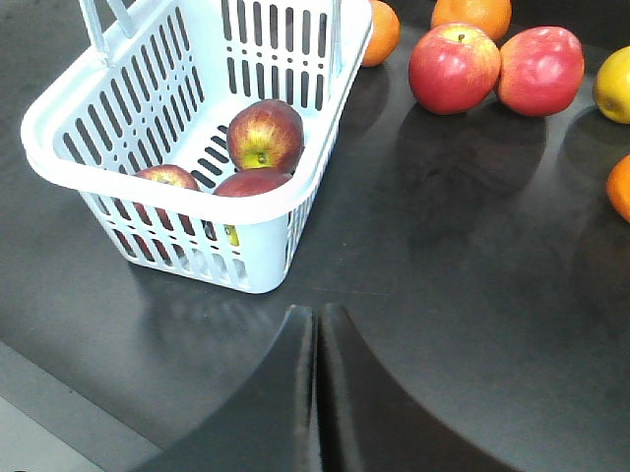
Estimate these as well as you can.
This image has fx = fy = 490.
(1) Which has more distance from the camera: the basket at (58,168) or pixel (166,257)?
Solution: pixel (166,257)
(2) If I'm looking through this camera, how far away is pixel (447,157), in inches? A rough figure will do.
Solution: 21
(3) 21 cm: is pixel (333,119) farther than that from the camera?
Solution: yes
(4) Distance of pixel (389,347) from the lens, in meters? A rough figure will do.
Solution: 0.39
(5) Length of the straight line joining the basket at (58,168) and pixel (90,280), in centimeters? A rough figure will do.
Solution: 15
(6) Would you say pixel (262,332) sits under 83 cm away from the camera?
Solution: yes
